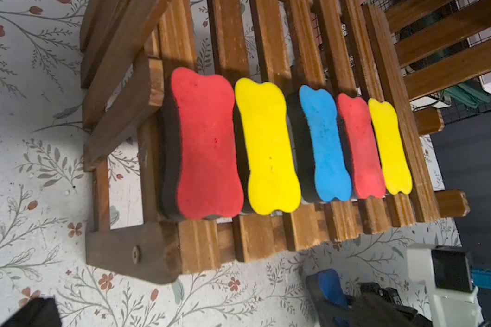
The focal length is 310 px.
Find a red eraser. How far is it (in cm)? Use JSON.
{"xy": [368, 180], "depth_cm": 20.8}
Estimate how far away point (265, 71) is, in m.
0.214
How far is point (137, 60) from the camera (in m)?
0.179
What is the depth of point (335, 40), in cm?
26.6
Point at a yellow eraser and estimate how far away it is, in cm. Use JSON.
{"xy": [272, 186], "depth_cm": 16.5}
